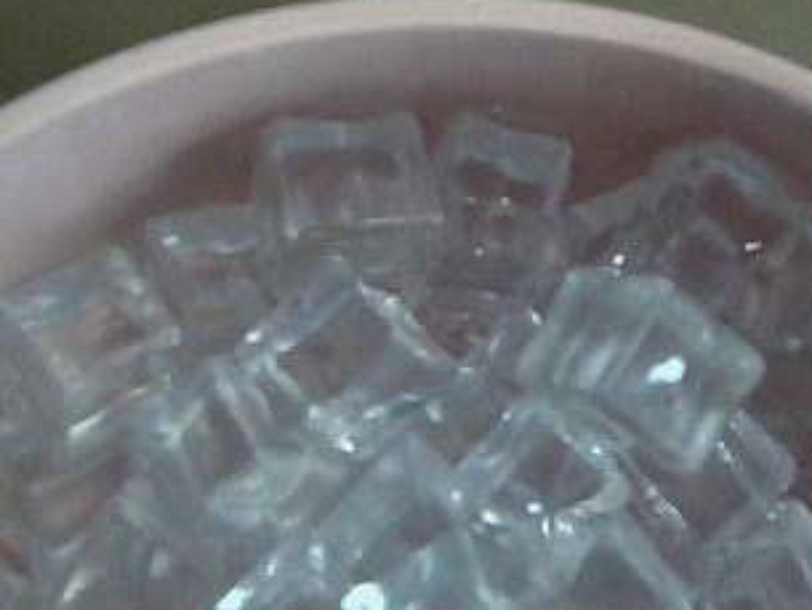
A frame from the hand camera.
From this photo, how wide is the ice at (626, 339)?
0.7 inches
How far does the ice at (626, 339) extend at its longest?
1.2 inches
